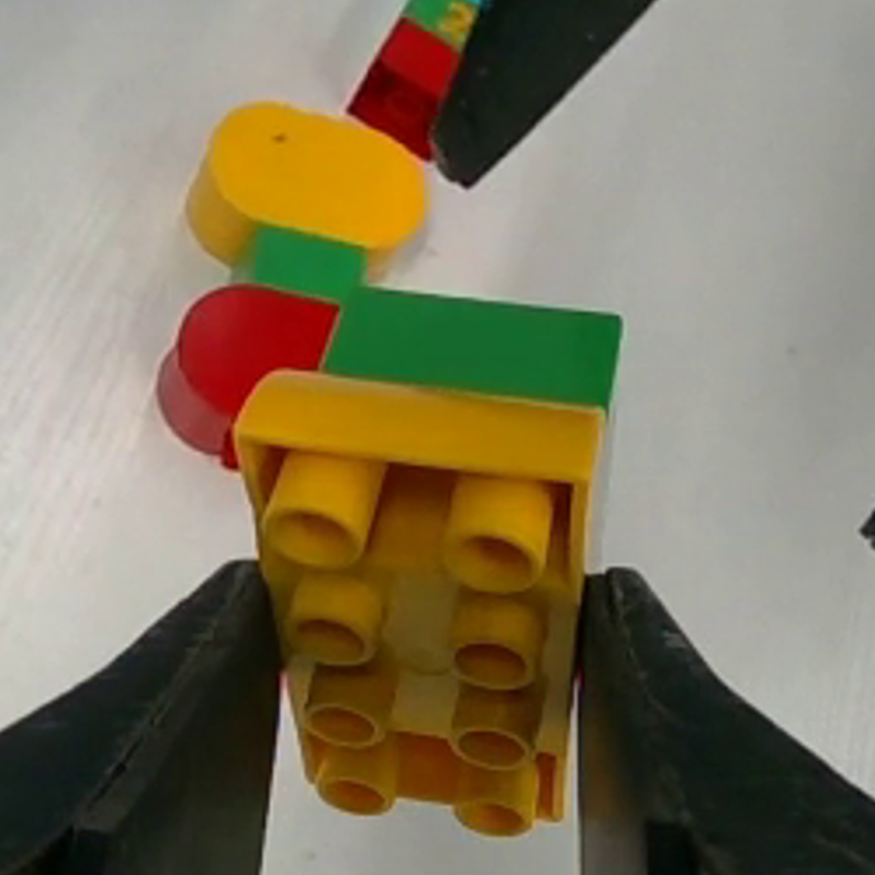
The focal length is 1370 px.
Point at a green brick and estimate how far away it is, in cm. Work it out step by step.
Pixel: (390, 337)
Edge pixels: (334, 329), (612, 362)
Size in the image = sqrt((612 - 334)^2 + (362 - 329)^2) = 280 px
Physical size ≈ 3.0 cm
Distance = focal length * physical size / size in the image = 1370 * 3.0 / 280 = 14.7 cm
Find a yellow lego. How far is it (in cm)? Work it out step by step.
Pixel: (421, 512)
Edge pixels: (271, 589), (574, 621)
Size in the image = sqrt((574 - 271)^2 + (621 - 589)^2) = 305 px
Physical size ≈ 2.9 cm
Distance = focal length * physical size / size in the image = 1370 * 2.9 / 305 = 13.0 cm
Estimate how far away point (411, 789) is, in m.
0.15
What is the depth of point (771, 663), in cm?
42.1
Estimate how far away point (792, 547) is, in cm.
43.7
